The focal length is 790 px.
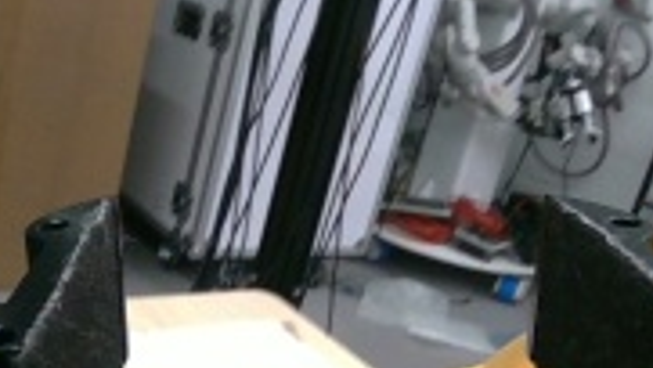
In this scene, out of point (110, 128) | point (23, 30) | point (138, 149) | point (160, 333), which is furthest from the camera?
point (138, 149)

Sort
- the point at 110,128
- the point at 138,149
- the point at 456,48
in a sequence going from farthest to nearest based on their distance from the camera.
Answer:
the point at 456,48
the point at 138,149
the point at 110,128

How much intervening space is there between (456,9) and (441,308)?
1.090 metres

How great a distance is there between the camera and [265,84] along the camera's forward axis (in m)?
1.505

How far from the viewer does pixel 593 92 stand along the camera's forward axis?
3254mm

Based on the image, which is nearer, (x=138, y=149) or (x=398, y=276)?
(x=138, y=149)

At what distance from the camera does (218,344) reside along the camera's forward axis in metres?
0.653

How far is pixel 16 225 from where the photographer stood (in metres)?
1.953

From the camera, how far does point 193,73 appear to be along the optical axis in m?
2.316

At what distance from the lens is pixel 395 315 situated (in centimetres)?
277.4

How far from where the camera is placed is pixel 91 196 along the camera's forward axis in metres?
2.062

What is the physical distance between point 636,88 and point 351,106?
2.382 m

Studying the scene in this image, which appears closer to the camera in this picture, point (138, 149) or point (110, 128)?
point (110, 128)

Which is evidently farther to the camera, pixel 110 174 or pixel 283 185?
pixel 110 174

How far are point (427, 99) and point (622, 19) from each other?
1.076m

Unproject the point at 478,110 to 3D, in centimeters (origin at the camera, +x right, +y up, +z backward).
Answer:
(58.0, 28.4, -315.0)

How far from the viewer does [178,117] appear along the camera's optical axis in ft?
7.736

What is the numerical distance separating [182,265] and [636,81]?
2222 mm

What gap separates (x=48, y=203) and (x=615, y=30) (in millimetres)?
2589

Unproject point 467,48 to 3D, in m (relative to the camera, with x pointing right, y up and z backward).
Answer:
(0.501, 0.487, -2.942)

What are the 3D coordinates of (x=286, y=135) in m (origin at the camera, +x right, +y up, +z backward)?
(-0.086, 0.099, -1.625)

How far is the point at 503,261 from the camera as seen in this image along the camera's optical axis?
3185mm

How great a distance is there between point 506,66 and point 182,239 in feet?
5.015
